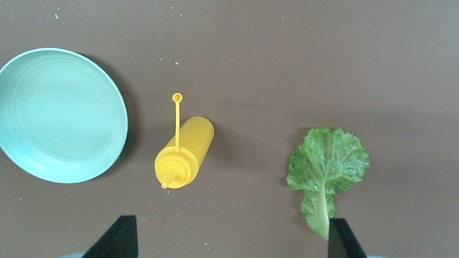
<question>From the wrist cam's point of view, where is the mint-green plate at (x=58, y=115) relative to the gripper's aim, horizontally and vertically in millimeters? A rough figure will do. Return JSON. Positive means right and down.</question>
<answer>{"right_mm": -283, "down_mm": -9}</answer>
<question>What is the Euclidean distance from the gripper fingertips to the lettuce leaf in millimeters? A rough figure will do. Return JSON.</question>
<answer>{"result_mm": 339}</answer>
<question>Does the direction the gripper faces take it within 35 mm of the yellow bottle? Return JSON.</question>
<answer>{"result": false}</answer>
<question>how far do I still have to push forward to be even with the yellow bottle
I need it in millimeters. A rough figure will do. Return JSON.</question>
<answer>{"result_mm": 177}</answer>
